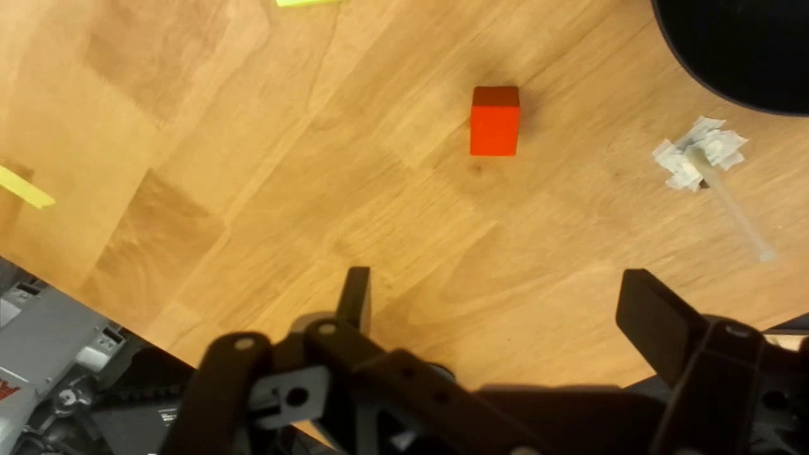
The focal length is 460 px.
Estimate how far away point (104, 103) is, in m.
0.351
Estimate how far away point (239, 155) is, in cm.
35.8
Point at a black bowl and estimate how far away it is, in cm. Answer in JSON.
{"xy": [737, 40], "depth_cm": 24.1}
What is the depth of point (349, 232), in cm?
38.6
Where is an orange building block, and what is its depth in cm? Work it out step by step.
Pixel: (495, 100)
Endpoints: (494, 155), (495, 87)
Apparent size = √((495 - 494)² + (155 - 87)²) = 68 px
Real size ≈ 4.2 cm
Distance = focal length × real size / apparent size = 460 × 4.2 / 68 = 28.4 cm
